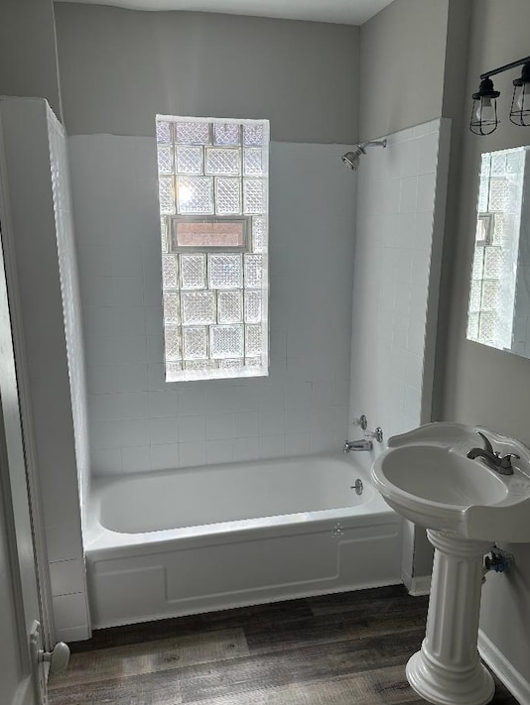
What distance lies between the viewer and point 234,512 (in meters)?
3.54

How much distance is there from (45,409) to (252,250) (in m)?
1.51

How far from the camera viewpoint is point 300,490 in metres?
3.62

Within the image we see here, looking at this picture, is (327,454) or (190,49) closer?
(190,49)

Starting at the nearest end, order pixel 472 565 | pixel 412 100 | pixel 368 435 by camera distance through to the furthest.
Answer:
pixel 472 565, pixel 412 100, pixel 368 435

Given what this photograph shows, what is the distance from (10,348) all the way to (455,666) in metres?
2.18

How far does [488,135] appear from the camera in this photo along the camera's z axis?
238 centimetres

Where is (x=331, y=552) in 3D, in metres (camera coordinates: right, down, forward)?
(0.34, 1.01, 2.97)

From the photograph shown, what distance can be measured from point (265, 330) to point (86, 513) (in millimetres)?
1408

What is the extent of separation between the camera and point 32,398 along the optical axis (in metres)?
2.48

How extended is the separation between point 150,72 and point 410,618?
2978mm

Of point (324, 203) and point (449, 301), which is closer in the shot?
point (449, 301)

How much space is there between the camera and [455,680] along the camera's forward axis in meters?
2.34

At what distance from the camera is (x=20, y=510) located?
3.48ft

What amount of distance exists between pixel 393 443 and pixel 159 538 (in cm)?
116

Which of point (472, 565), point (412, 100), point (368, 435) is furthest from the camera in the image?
point (368, 435)

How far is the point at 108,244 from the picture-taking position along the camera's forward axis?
3144mm

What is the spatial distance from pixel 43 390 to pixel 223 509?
1466 mm

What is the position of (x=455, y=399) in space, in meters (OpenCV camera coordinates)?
(0.87, 0.21, 2.70)

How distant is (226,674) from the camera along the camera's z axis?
2.48 m

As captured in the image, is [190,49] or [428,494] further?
[190,49]

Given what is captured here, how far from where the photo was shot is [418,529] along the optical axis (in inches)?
114

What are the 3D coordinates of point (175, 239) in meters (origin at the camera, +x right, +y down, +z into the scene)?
(-0.50, -0.63, 3.33)
